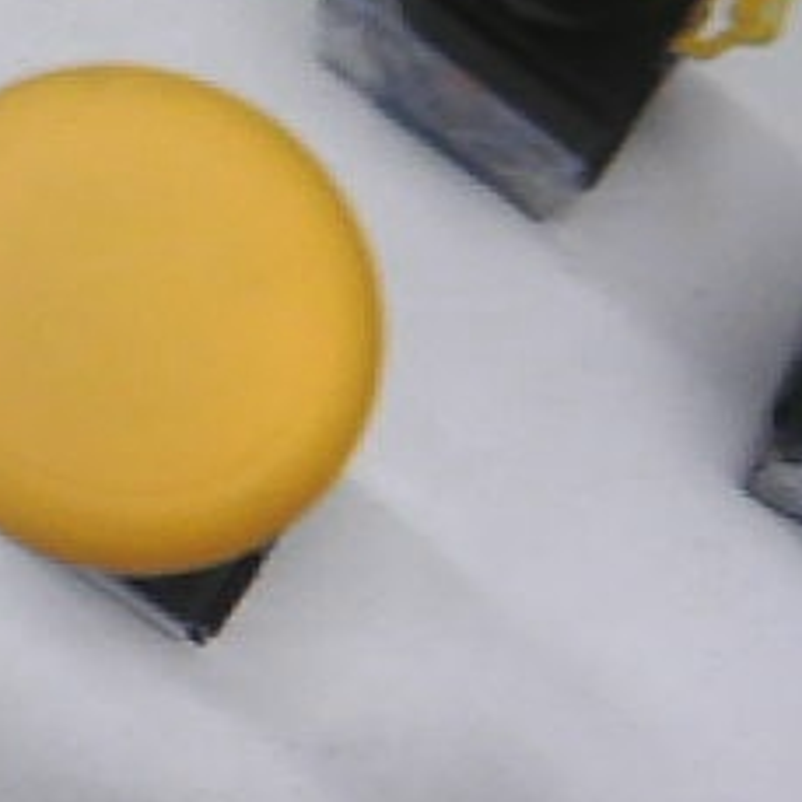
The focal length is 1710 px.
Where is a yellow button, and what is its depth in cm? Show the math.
Pixel: (120, 295)
Edge pixels: (126, 68), (126, 572)
Size in the image = 572 - 68 = 504 px
True size ~ 3.8 cm
Distance = focal length * true size / size in the image = 1710 * 3.8 / 504 = 12.9 cm
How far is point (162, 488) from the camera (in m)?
0.127
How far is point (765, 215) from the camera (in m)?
0.215
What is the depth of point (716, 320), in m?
0.213
